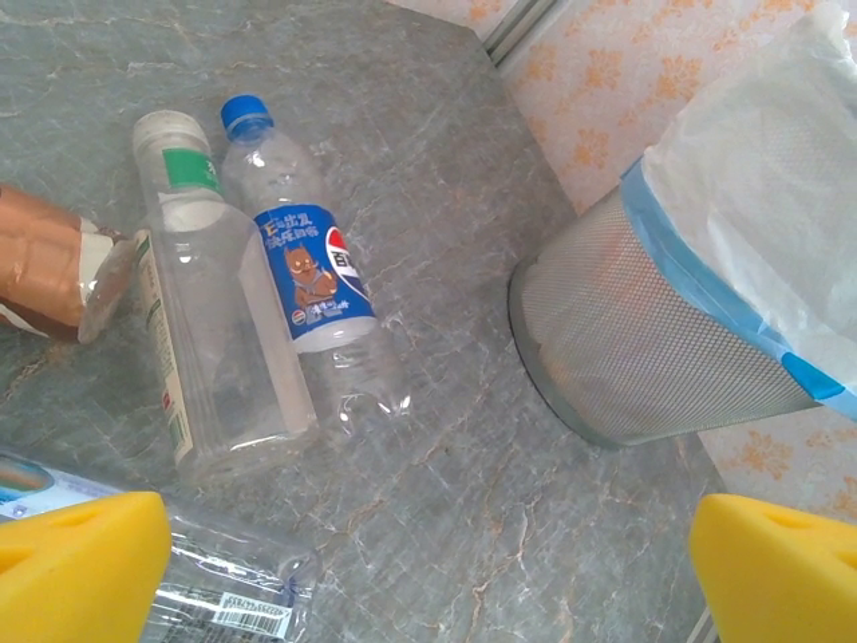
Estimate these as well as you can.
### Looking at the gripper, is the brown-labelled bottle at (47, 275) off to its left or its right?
left

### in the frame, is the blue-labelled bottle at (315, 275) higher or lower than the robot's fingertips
higher

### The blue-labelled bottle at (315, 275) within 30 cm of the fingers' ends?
yes

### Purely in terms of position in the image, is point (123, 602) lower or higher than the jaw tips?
lower

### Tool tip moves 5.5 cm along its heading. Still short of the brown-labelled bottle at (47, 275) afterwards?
yes

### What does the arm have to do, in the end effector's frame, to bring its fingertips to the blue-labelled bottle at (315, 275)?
left by 6.4 cm, down by 3.3 cm, forward by 20.9 cm

